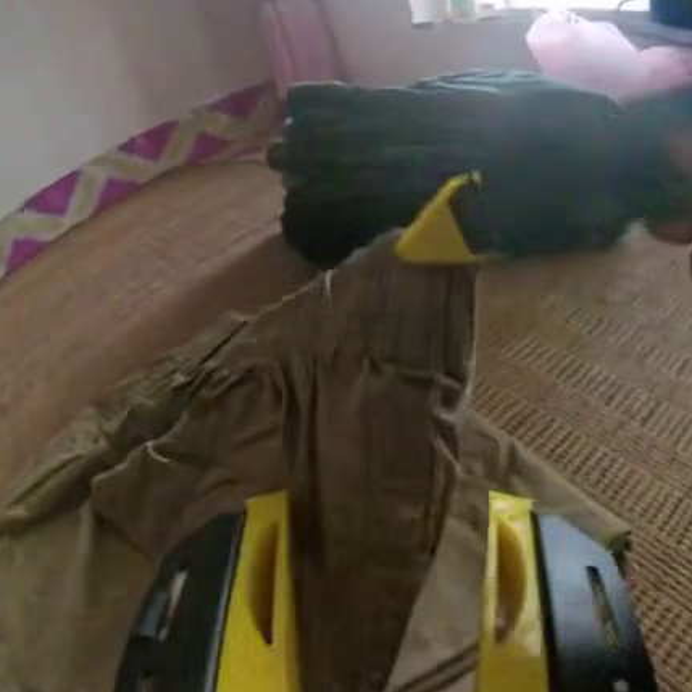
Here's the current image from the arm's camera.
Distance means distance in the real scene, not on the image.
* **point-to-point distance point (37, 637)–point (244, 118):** 199.0 centimetres
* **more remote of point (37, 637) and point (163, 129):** point (163, 129)
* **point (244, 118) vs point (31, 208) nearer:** point (31, 208)
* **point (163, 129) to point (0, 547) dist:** 174.7 centimetres
